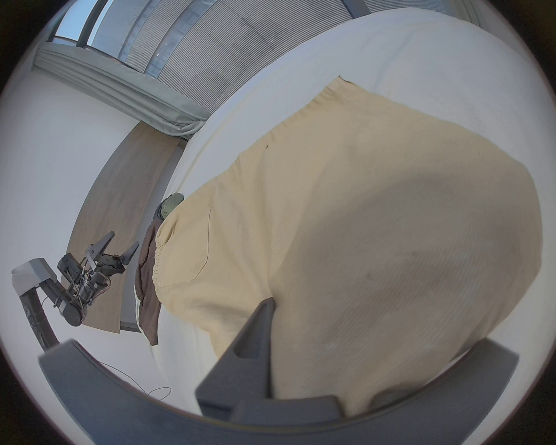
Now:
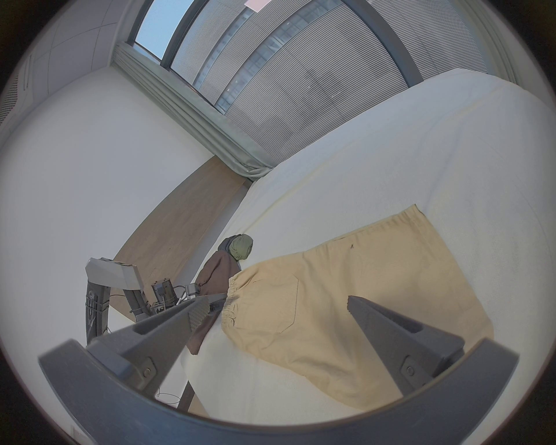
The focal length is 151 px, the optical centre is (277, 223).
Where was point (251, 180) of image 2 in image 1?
[185, 139]
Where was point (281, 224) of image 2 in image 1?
[208, 166]
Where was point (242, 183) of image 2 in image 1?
[176, 144]
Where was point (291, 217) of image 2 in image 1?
[217, 153]
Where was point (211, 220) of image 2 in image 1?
[148, 192]
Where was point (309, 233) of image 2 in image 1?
[233, 160]
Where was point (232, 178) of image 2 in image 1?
[163, 141]
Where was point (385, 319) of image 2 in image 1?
on the gripper
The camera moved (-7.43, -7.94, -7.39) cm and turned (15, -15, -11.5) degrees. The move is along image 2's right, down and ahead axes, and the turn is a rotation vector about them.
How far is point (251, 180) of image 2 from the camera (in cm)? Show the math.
Match in image 1: (185, 139)
Lens distortion: too large to triangulate
Estimated depth ~ 149.6 cm
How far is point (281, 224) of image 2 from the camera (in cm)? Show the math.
Match in image 1: (208, 166)
Lens distortion: too large to triangulate
Estimated depth ~ 51.8 cm
